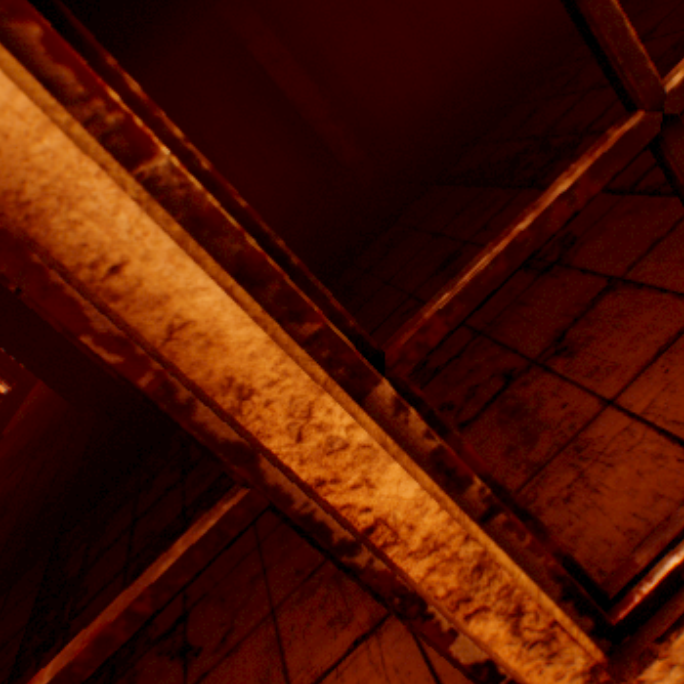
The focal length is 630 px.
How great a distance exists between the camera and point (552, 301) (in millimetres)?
3150

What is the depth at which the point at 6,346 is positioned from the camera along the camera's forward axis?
32.8 feet

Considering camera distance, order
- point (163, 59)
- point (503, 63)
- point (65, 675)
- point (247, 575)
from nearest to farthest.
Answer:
point (65, 675) → point (247, 575) → point (163, 59) → point (503, 63)

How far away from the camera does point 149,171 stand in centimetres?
81

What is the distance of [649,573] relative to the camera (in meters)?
1.23

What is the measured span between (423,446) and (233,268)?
0.42 m

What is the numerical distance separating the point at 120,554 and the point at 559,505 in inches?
143

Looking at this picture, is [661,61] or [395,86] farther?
[395,86]

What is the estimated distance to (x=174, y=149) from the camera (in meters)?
0.83

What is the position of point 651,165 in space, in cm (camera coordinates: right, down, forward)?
(172, -98, 345)

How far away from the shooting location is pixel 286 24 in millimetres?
7698

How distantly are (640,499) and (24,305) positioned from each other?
765 cm

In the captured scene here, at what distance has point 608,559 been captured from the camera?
191 cm

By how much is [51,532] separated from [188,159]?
6586mm

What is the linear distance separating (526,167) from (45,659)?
16.0ft

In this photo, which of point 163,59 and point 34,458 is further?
point 34,458

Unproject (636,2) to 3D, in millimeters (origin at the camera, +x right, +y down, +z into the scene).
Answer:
(2752, -3173, 5801)

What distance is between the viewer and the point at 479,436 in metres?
2.77

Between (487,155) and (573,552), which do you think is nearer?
(573,552)

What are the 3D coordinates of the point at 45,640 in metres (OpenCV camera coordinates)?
(-2.11, 2.12, 4.50)

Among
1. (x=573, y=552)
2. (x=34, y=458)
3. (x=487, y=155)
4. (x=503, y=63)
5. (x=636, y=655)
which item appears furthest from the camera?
(x=34, y=458)

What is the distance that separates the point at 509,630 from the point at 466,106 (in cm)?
728

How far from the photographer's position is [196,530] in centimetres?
99
